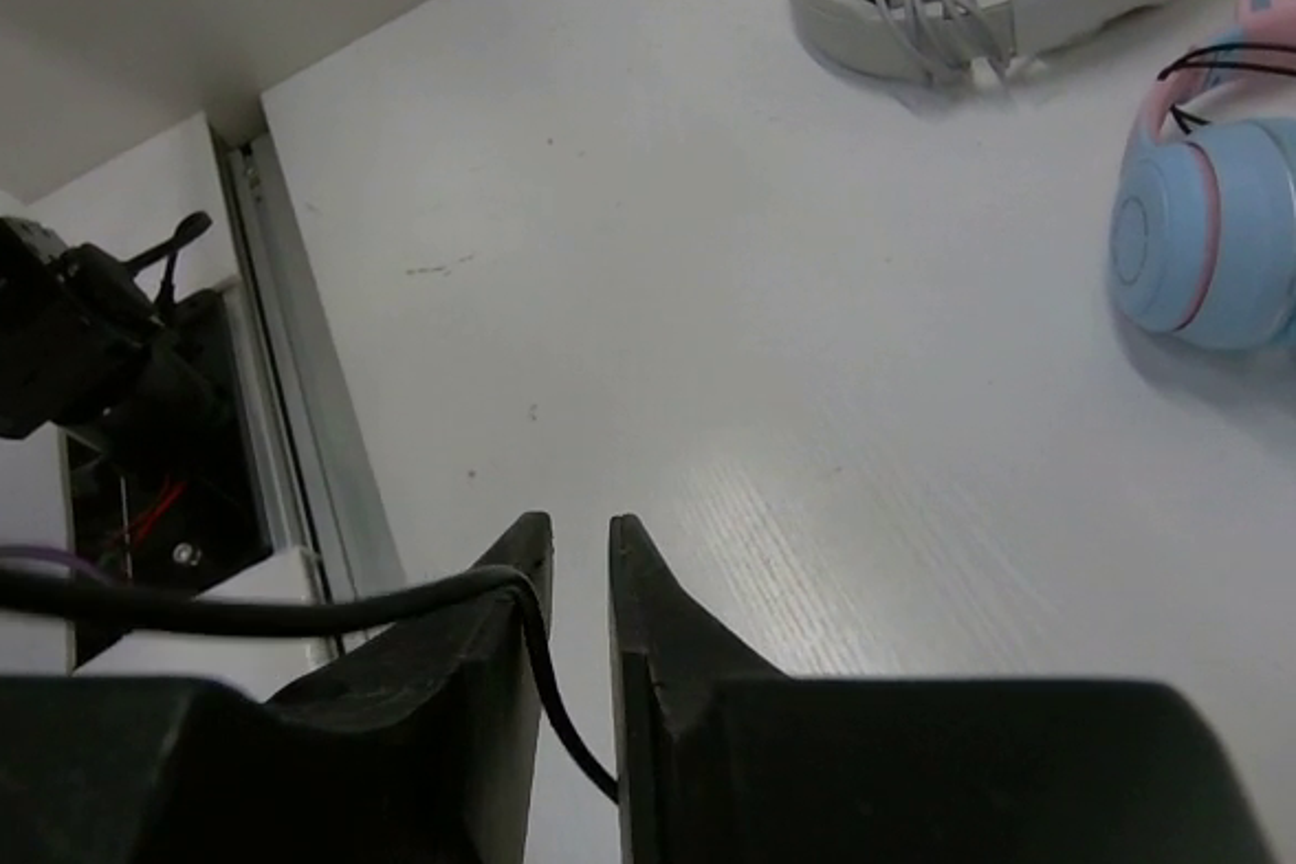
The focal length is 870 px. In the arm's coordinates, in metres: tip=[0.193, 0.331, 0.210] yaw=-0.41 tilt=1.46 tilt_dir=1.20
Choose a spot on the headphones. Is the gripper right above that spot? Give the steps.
Headphones: pixel (1204, 203)
Going straight down, the gripper lands at: (750, 768)
Offset right in the image ≈ 0.176 m
Offset up in the image ≈ 0.154 m
Image right, in the arm's axes = (cos(yaw), sin(yaw)) = (cos(-0.41), sin(-0.41)) = (0.917, -0.399)
Image up, in the arm's axes = (-sin(yaw), cos(yaw)) = (0.399, 0.917)
Move = offset right * image right + offset up * image up = 0.176 * (0.917, -0.399) + 0.154 * (0.399, 0.917) = (0.223, 0.071) m
Goal = tip + move = (0.193, 0.331) + (0.223, 0.071) = (0.416, 0.402) m
Distance to move = sqrt(0.223^2 + 0.071^2) = 0.234 m
Lined up (within 0.02 m)? 0.234 >= 0.02, so no
